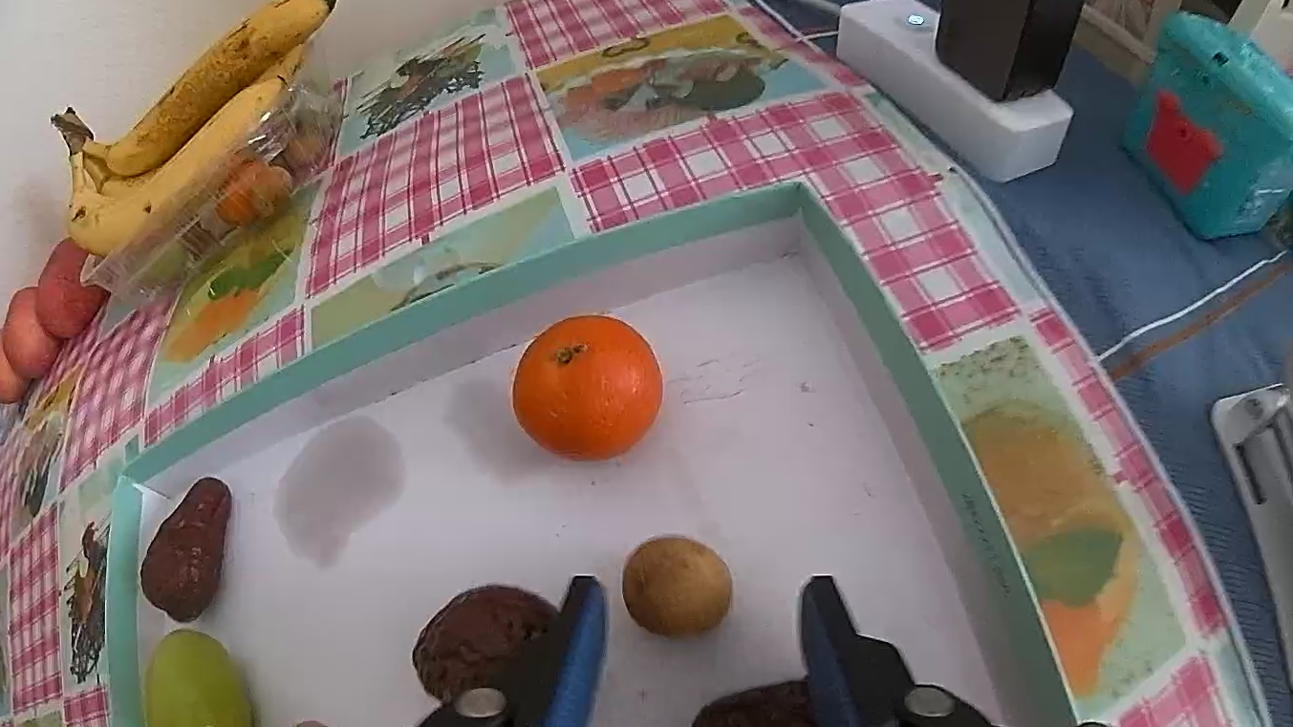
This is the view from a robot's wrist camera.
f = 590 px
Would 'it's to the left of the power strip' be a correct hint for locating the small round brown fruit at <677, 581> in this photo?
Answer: yes
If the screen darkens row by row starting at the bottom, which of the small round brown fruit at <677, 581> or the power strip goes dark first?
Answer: the small round brown fruit
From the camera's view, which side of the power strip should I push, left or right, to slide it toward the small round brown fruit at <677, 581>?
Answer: right
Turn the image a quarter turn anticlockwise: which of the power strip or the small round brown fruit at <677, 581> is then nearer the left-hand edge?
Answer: the power strip
